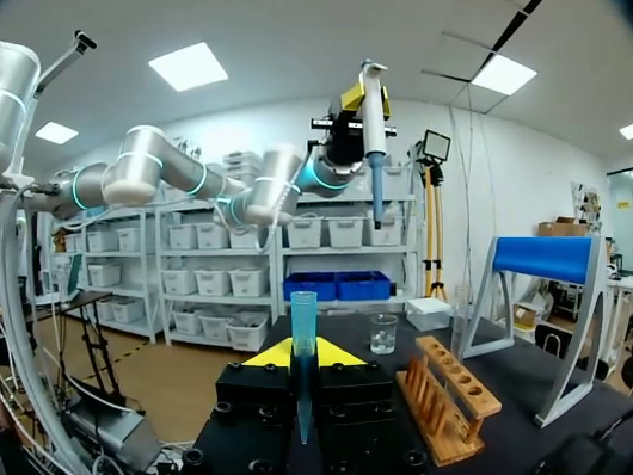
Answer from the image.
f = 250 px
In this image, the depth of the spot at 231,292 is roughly 7.1 ft.
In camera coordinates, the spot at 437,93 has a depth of 7.5 ft.
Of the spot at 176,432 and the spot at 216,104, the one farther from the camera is the spot at 216,104.
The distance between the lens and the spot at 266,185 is 1.6 ft.
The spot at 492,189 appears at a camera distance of 8.1 ft.
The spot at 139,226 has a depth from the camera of 8.3 ft.
